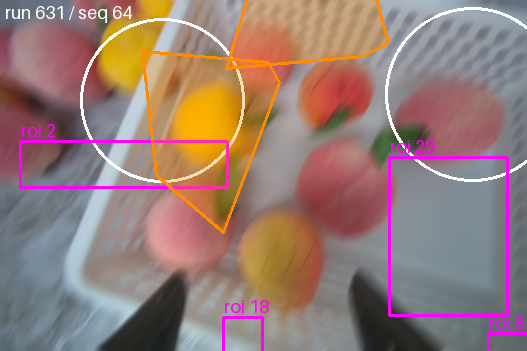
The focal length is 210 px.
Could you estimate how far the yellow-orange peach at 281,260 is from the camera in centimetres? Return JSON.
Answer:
{"result_cm": 14}
